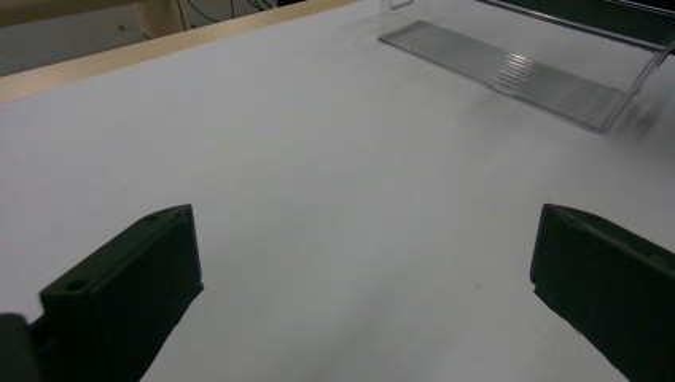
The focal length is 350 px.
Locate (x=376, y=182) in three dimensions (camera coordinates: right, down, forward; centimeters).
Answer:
(2.7, -0.6, 24.2)

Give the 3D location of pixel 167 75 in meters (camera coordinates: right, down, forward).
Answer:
(-0.159, -0.108, 0.322)

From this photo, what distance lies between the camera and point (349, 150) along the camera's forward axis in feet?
0.866

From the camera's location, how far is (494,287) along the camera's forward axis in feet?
0.627

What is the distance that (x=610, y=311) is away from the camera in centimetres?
7.1

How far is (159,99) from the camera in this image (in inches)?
11.58

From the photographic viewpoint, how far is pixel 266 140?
10.44 inches

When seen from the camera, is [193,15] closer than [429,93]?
No

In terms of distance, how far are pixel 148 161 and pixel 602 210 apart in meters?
0.317

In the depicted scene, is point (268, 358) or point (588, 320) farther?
point (268, 358)

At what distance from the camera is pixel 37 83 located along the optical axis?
0.323 m

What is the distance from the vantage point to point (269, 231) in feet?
0.677

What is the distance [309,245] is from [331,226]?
0.064 feet

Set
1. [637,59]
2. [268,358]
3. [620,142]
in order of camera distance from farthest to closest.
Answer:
[637,59], [620,142], [268,358]

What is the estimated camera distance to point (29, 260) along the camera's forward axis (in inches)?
7.15

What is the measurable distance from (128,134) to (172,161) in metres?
0.051

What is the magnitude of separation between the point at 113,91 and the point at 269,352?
0.268m

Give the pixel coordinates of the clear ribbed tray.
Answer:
[510, 72]
